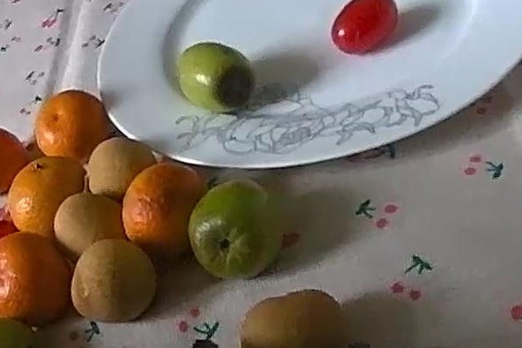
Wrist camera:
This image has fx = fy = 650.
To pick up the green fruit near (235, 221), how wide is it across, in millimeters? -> 27 mm.
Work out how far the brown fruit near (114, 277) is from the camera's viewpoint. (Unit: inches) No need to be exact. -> 8 in.
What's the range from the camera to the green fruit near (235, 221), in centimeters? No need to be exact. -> 19 cm.
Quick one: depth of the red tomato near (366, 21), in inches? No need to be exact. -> 10 in.
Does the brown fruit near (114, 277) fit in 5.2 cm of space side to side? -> Yes.
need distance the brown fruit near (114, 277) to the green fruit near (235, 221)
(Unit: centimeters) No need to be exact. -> 4 cm.
